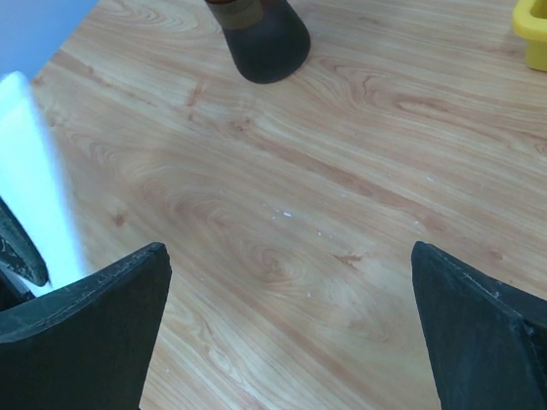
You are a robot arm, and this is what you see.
Query: For this image, determine the depth of the filter seen at (18, 181). A rough figure will do. Tell me briefly.
Result: Maybe 6 inches.
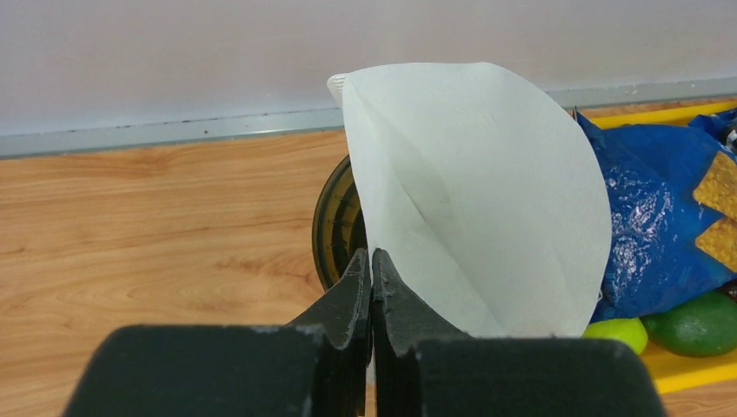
Query: For this image, determine the depth of the dark green avocado seen at (700, 322). A rough figure will do. Tell me briefly.
Result: Maybe 13 inches.
